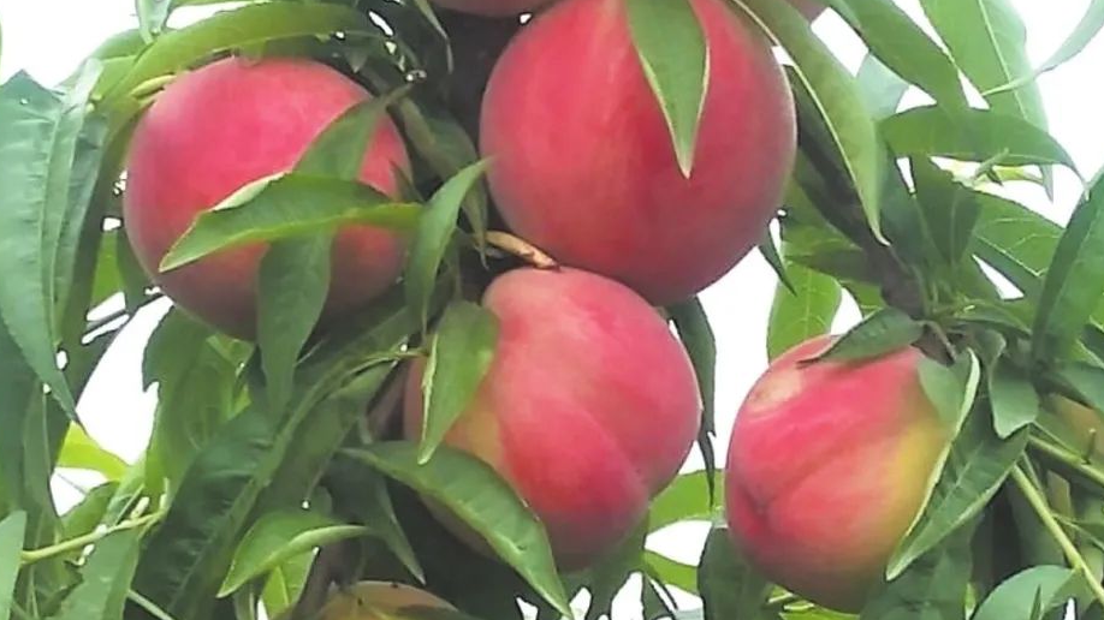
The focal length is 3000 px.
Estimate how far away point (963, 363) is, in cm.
76.0
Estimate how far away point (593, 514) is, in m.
0.744
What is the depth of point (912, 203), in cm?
79.2
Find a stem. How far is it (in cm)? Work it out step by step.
Pixel: (88, 540)
Opposite edges: (22, 560), (160, 516)
Size in pixels = √((160 − 22)² + (560 − 516)²) = 145 px
Real size ≈ 3.6 cm
Depth = focal length × real size / size in pixels = 3000 × 3.6 / 145 = 74.5 cm
